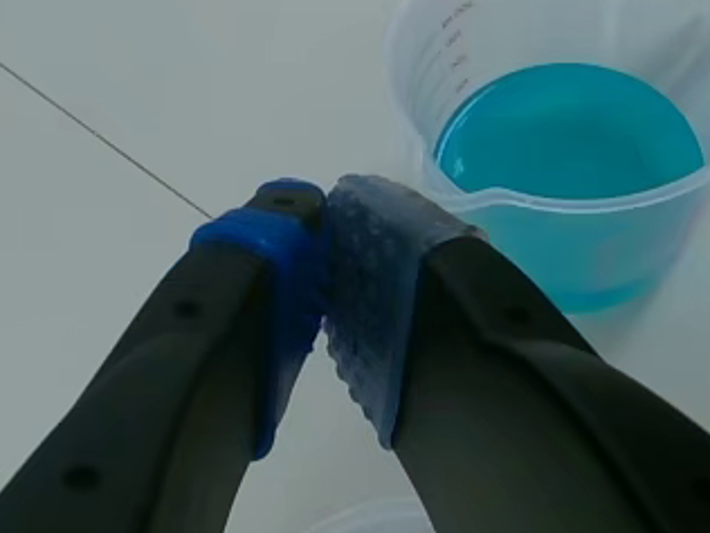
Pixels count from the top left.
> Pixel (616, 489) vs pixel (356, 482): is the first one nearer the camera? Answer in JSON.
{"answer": true}
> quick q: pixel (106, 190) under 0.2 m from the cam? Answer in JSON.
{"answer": false}
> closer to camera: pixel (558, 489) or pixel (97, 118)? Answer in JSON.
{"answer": "pixel (558, 489)"}
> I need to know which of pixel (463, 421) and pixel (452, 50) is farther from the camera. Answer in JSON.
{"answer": "pixel (452, 50)"}
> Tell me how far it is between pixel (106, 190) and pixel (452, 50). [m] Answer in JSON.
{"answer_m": 0.14}
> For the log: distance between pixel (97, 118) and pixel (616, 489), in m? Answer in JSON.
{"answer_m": 0.31}
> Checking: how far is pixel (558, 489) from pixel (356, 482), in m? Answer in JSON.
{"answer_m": 0.20}
